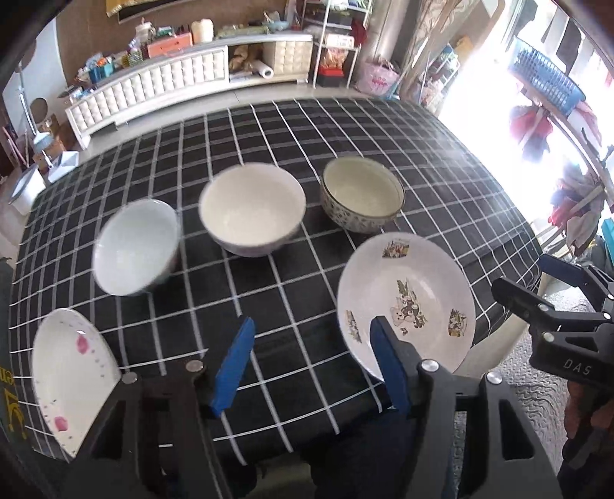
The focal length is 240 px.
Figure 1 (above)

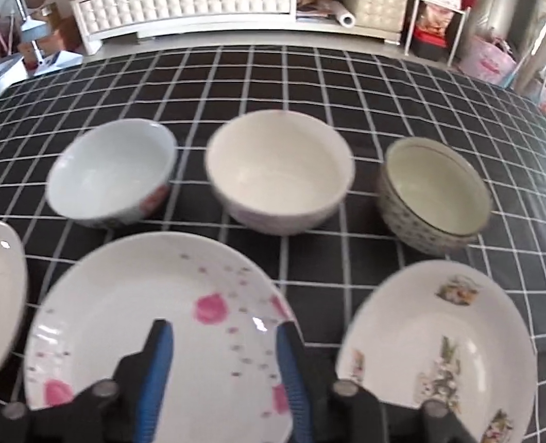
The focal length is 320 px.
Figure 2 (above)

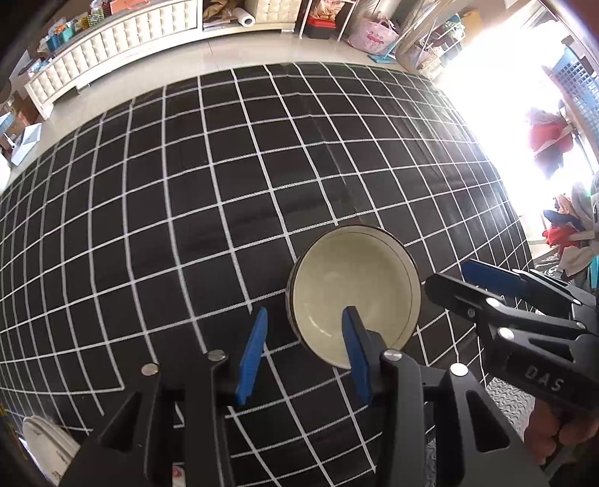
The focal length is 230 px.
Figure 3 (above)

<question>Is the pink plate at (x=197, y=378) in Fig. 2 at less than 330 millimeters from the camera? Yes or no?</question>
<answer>yes</answer>
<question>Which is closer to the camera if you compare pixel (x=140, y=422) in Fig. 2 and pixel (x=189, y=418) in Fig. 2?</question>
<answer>pixel (x=140, y=422) in Fig. 2</answer>
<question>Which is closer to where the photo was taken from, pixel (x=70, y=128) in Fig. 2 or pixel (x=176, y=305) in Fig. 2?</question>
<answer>pixel (x=176, y=305) in Fig. 2</answer>
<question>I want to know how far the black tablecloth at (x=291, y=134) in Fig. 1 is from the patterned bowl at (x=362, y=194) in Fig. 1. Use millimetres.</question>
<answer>about 200 millimeters</answer>
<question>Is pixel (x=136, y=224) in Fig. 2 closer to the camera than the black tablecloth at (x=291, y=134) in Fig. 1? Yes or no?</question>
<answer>yes</answer>
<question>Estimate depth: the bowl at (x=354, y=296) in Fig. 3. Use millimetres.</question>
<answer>about 180 millimeters</answer>
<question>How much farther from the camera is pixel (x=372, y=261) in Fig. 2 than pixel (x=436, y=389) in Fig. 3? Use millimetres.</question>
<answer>194 millimeters</answer>
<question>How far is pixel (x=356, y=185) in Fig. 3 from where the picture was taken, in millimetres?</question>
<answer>about 243 millimeters</answer>
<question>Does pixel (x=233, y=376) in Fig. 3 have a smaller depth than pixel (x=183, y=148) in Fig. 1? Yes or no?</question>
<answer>yes</answer>
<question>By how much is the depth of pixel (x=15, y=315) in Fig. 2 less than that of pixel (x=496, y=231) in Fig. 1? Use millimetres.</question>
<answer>177 millimeters</answer>
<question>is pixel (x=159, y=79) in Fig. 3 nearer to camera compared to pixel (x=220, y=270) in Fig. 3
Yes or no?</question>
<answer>no</answer>
